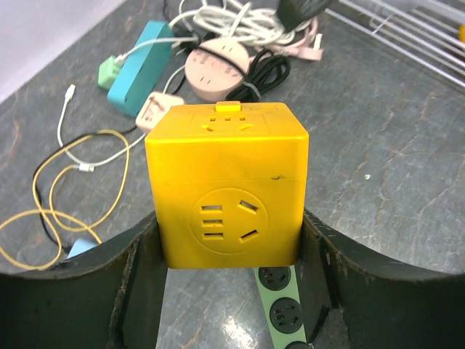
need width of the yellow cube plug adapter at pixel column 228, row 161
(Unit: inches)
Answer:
The width of the yellow cube plug adapter at pixel column 228, row 161 is 2.2 inches.
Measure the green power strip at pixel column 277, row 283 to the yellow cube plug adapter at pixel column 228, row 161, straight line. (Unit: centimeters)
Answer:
The segment joining the green power strip at pixel column 277, row 283 and the yellow cube plug adapter at pixel column 228, row 161 has a length of 25.8 centimeters.
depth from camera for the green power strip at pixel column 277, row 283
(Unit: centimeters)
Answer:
From where the picture was taken, the green power strip at pixel column 277, row 283 is about 32.1 centimeters away.
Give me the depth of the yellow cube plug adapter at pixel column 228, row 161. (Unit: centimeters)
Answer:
From the lens, the yellow cube plug adapter at pixel column 228, row 161 is about 10.1 centimeters away.
